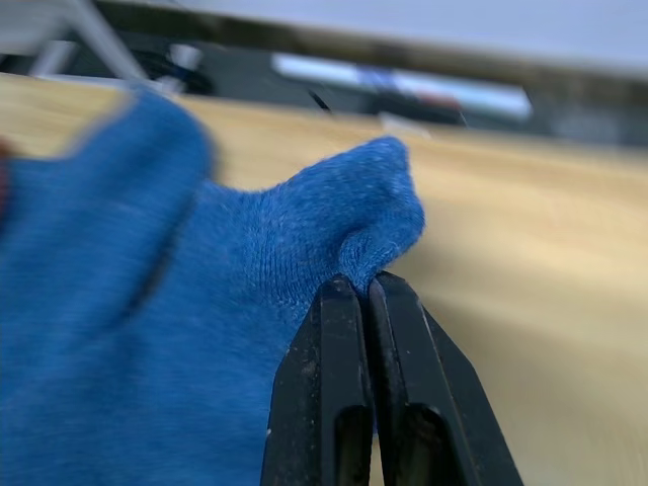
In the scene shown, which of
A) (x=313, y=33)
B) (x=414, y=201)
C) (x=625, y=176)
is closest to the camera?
(x=414, y=201)

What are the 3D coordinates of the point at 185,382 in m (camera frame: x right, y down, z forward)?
(-0.040, 0.041, 0.113)

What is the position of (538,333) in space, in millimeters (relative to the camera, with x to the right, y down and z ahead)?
(62, 27, 111)

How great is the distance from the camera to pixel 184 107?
0.162m

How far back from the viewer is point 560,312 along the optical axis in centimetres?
11.3

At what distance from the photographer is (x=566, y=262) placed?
118 millimetres

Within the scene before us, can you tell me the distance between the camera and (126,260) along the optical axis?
0.430 ft

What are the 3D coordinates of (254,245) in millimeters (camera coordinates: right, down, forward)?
(-20, 1, 116)

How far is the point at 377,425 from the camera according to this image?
68 millimetres

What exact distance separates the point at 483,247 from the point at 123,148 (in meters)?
0.132

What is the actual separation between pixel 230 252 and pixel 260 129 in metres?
0.057

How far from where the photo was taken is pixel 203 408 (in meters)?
0.108

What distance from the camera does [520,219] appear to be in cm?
12.6

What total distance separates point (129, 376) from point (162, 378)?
0.035 feet

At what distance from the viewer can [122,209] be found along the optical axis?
140 millimetres

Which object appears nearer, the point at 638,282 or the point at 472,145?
the point at 638,282

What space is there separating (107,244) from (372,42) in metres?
0.914

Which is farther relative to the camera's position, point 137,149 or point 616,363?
point 137,149

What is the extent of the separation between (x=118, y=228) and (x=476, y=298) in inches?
4.78

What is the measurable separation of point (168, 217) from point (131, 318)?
0.036 metres

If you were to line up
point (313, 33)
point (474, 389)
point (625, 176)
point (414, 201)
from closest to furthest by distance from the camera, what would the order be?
point (474, 389) → point (414, 201) → point (625, 176) → point (313, 33)

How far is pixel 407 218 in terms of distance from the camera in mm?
99
